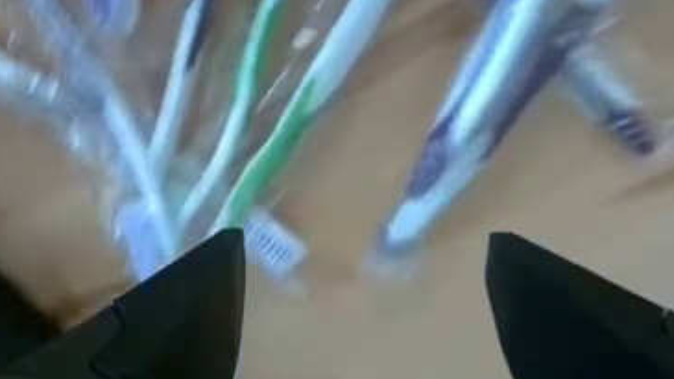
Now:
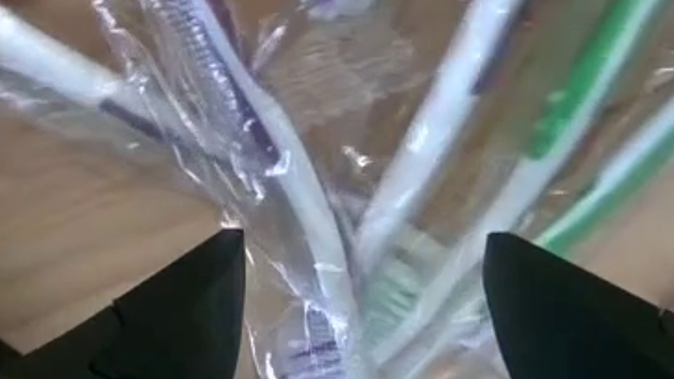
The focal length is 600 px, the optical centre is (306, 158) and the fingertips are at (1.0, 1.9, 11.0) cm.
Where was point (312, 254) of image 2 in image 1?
[128, 160]
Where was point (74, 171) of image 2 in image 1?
[5, 128]
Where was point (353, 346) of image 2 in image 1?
[163, 217]
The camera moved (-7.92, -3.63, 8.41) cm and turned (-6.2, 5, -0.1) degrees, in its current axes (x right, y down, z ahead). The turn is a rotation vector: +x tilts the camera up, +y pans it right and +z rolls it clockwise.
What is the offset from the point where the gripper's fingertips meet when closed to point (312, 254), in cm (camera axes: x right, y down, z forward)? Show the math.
Same point in image 1: (128, 160)
Lens distortion: small
With the camera's turn undone = (128, 160) rotated by (6.2, -5, 0.1) degrees = (68, 93)
Parallax in x = 68 − 312 = -244 px
Pixels from centre = 68 − 306 = -238 px
Depth = (focal length × move right − pixels from centre × move ahead) / parallax = (600 × (-7.92) − (-238) × 8.41) / (-244) = (-4752 − (-2001.58)) / (-244) = -2750.42 / (-244) = 11.3 cm
Right of the camera = (x − centre x) × depth / focal length = (312 − 306) × 11.3 / 600 = 0.1 cm
Down from the camera = (y − centre y) × depth / focal length = (254 − 158) × 11.3 / 600 = 1.8 cm
From the fingertips = (right, down, depth) − fingertips = (0.1, 1.8, 11.3) − (1.0, 1.9, 11.0) = (-0.9, -0.1, 0.3) cm
Between the fingers? yes
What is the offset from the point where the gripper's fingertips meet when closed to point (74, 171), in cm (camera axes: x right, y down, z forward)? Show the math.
Same point in image 1: (5, 128)
Lens distortion: small
With the camera's turn undone = (5, 128) rotated by (6.2, -5, 0.1) degrees = (-68, 58)
Parallax in x = -68 − 74 = -142 px
Pixels from centre = -68 − 306 = -374 px
Depth = (focal length × move right − pixels from centre × move ahead) / parallax = (600 × (-7.92) − (-374) × 8.41) / (-142) = (-4752 − (-3145.34)) / (-142) = -1606.66 / (-142) = 11.3 cm
Right of the camera = (x − centre x) × depth / focal length = (74 − 306) × 11.3 / 600 = -4.4 cm
Down from the camera = (y − centre y) × depth / focal length = (171 − 158) × 11.3 / 600 = 0.2 cm
From the fingertips = (right, down, depth) − fingertips = (-4.4, 0.2, 11.3) − (1.0, 1.9, 11.0) = (-5.4, -1.7, 0.3) cm
Between the fingers? no
